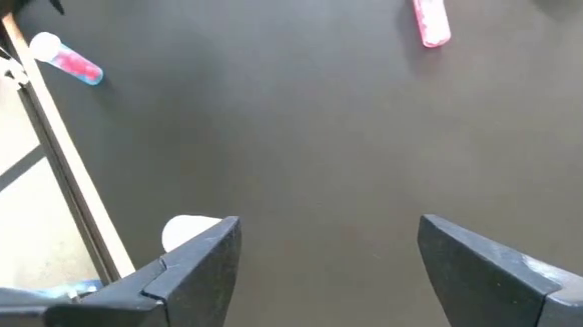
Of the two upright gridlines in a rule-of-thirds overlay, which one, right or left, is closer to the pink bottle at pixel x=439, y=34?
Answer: right
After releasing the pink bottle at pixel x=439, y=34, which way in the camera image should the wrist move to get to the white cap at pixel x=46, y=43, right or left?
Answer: left
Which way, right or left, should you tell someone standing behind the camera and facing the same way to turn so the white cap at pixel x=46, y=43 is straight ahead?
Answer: left
